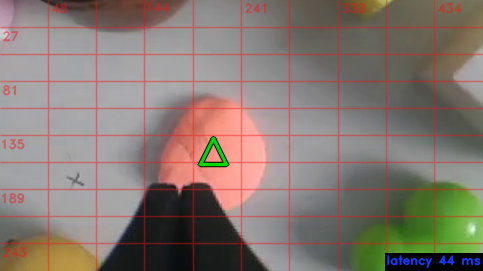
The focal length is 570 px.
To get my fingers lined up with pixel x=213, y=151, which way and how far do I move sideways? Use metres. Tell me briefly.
Roughly 0.018 metres right.

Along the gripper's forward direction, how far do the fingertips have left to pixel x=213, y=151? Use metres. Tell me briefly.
That'd be 0.130 metres.

